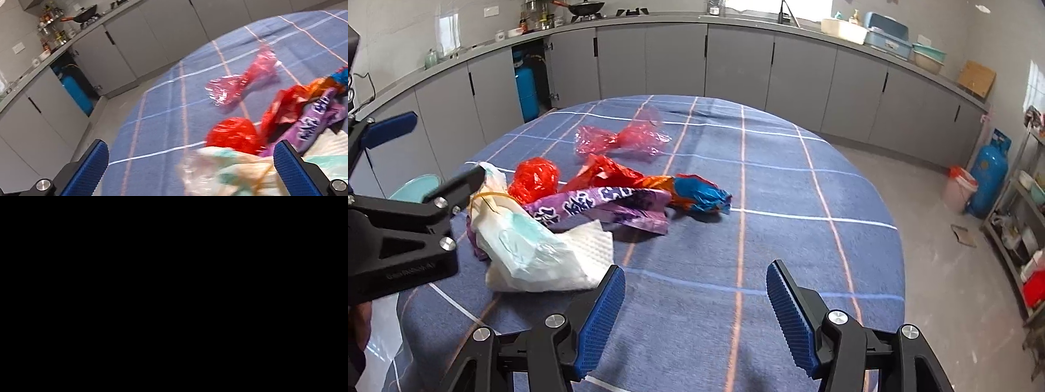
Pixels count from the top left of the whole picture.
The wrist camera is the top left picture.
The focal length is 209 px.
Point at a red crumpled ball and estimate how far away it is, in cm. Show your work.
Position in the image: (234, 136)
Opposite edges: (210, 129), (262, 138)
Apparent span = √((262 - 210)² + (138 - 129)²) = 53 px
Physical span ≈ 5.6 cm
Distance from the camera = focal length · physical span / apparent span = 209 · 5.6 / 53 = 22.1 cm
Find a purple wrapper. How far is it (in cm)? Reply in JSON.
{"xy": [315, 122], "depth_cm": 16.9}
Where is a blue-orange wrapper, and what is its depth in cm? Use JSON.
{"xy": [346, 78], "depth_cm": 20.6}
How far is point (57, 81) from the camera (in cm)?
155.7
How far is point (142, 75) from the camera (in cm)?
206.8
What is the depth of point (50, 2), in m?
2.09
